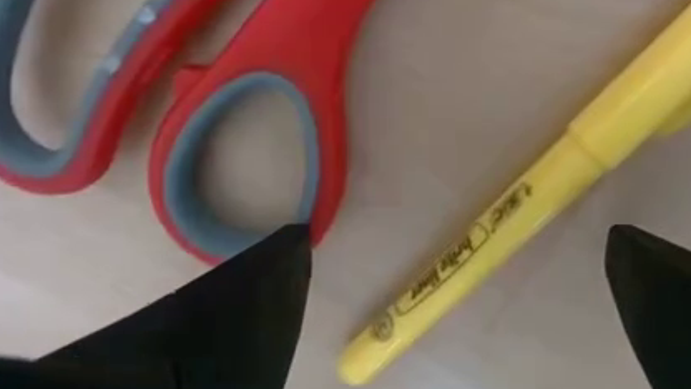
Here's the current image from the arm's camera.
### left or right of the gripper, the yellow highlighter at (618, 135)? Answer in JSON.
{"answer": "right"}

